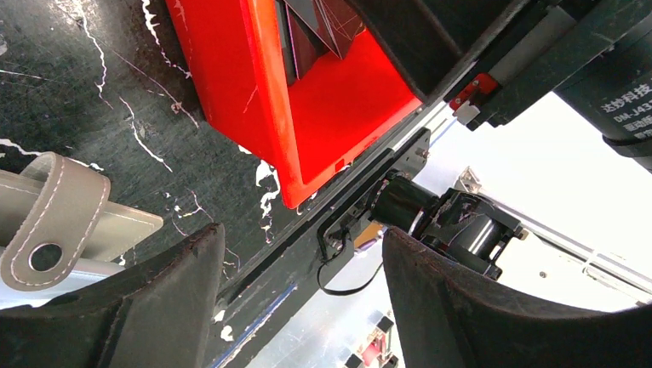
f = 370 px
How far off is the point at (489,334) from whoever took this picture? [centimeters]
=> About 6.4 centimeters.
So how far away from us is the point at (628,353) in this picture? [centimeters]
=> It's 4.1 centimeters away.
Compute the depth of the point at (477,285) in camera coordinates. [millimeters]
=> The point at (477,285) sits about 85 millimeters away.
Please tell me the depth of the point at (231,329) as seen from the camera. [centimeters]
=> I'd say 34.9 centimeters.
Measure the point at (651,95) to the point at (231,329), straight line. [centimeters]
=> The distance is about 34.5 centimeters.
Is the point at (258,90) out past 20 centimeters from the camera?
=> No.
